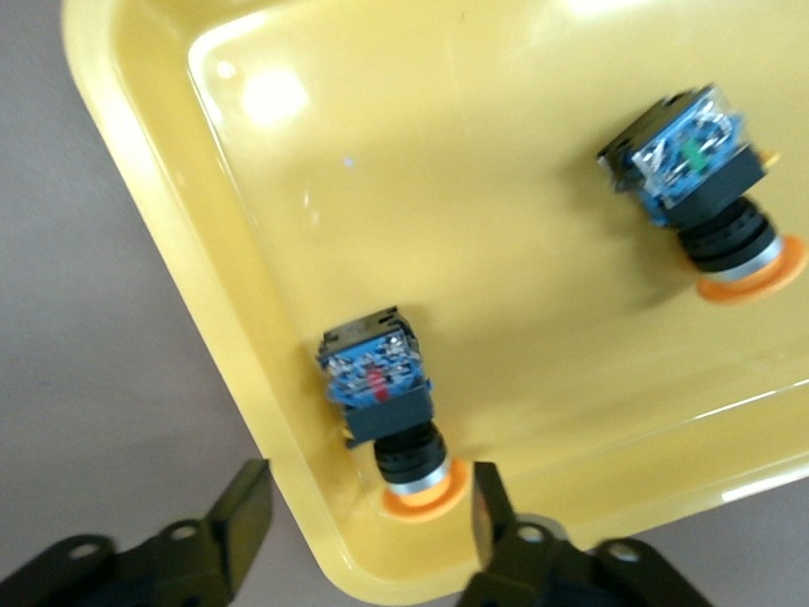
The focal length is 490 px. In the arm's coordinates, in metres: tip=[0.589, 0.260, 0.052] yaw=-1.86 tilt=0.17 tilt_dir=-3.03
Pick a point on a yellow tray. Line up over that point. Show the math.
Yellow tray: pixel (333, 161)
Spot straight below the gripper: (374, 445)
Offset right in the image ≈ -0.012 m
Offset up in the image ≈ 0.105 m
Image right, in the arm's axes = (cos(yaw), sin(yaw)) = (cos(-1.86), sin(-1.86)) = (-0.285, -0.958)
Image up, in the arm's axes = (-sin(yaw), cos(yaw)) = (0.958, -0.285)
Move = offset right × image right + offset up × image up = -0.012 × (-0.285, -0.958) + 0.105 × (0.958, -0.285) = (0.104, -0.018) m
New position = tip + move = (0.589, 0.260) + (0.104, -0.018) = (0.693, 0.242) m
Distance to move = √(0.104² + (-0.018)²) = 0.106 m
Lined up before the move (within 0.02 m)? 0.106 ≥ 0.02, so no
